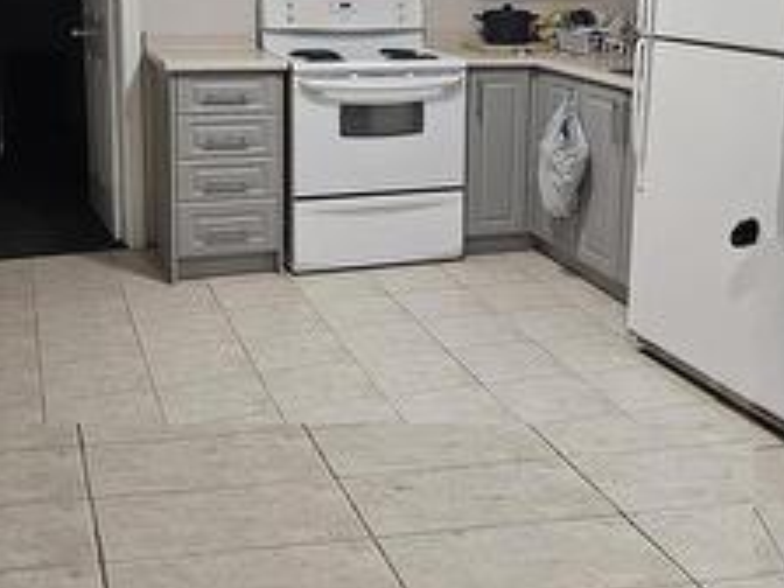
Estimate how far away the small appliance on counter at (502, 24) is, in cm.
576.6
